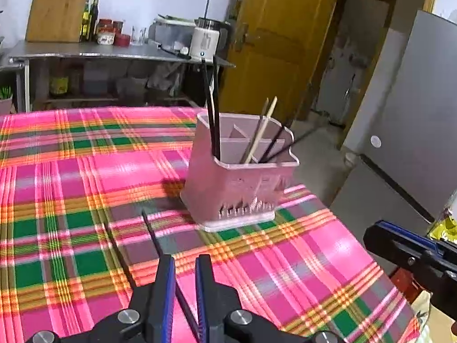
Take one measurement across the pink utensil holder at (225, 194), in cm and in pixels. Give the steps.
Real span ≈ 18.5 cm
Edge pixels: (229, 228), (253, 115)
Span in the image = √((253 − 229)² + (228 − 115)²) = 116 px
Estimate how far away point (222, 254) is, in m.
0.370
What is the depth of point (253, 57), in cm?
159.2
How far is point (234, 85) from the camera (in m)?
1.668
